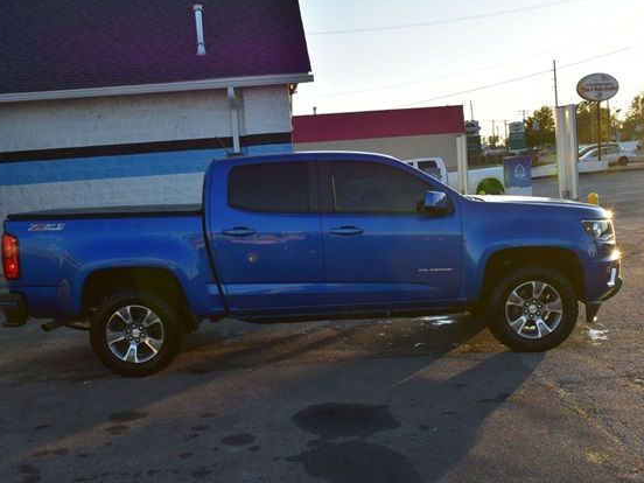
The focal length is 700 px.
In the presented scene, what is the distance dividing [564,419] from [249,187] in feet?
11.0

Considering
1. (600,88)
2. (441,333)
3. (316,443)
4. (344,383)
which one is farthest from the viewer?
(600,88)

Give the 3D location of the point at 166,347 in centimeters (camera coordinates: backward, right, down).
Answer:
(-643, -143, 97)

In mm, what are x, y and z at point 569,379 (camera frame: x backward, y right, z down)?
(-5738, 2020, 1126)

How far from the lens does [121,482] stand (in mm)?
4174

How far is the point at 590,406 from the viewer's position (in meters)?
5.09

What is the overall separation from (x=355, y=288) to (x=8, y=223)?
3.17 m

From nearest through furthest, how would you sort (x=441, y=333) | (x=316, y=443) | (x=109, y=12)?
(x=316, y=443)
(x=441, y=333)
(x=109, y=12)

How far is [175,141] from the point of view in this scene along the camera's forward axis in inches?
538

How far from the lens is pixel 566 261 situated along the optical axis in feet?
21.7

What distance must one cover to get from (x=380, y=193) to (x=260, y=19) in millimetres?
10291

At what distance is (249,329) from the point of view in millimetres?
8285

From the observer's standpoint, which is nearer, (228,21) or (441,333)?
(441,333)

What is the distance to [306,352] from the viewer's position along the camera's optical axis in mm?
7044

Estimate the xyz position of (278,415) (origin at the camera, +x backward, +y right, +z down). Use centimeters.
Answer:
(-521, -32, 129)

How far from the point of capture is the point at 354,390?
5.73m

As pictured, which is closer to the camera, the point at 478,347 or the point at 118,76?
the point at 478,347

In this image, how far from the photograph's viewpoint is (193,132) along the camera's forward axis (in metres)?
13.6

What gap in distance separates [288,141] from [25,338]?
6605mm

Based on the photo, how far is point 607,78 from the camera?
80.7 ft

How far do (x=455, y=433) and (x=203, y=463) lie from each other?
1.67 metres

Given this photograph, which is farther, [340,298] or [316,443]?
[340,298]

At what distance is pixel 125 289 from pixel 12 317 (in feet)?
3.36
